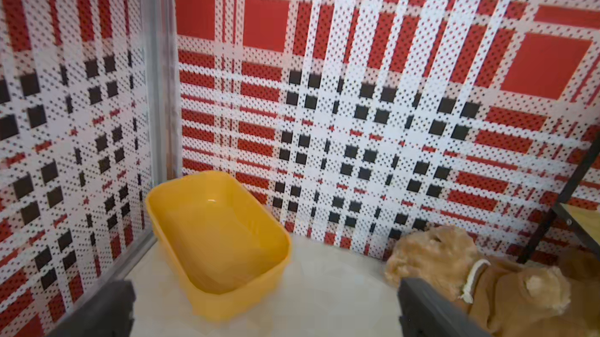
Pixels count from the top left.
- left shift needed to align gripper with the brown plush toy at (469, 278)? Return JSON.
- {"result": false}
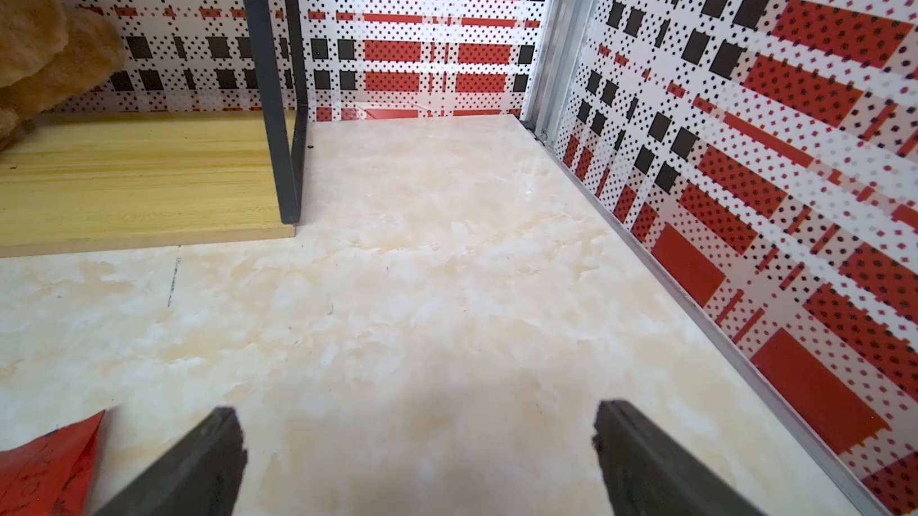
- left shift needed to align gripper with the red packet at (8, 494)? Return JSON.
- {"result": true}
